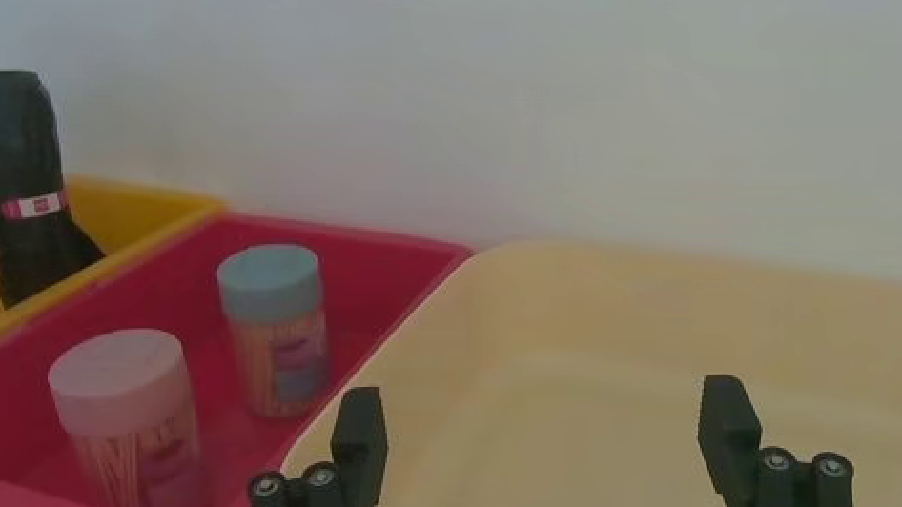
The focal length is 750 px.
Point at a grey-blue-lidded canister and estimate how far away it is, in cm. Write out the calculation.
Position in the image: (269, 284)
Opposite edges: (265, 247), (284, 415)
Size in pixels = √((284 - 265)² + (415 - 247)²) = 169 px
Physical size ≈ 8.7 cm
Distance from the camera = focal length · physical size / size in pixels = 750 · 8.7 / 169 = 38.6 cm
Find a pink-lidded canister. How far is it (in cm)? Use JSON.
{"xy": [121, 387], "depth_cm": 28.1}
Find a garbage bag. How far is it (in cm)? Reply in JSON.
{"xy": [2, 117], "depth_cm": 39.4}
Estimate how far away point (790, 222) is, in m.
0.374
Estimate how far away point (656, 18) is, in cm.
35.8
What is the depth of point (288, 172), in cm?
47.4
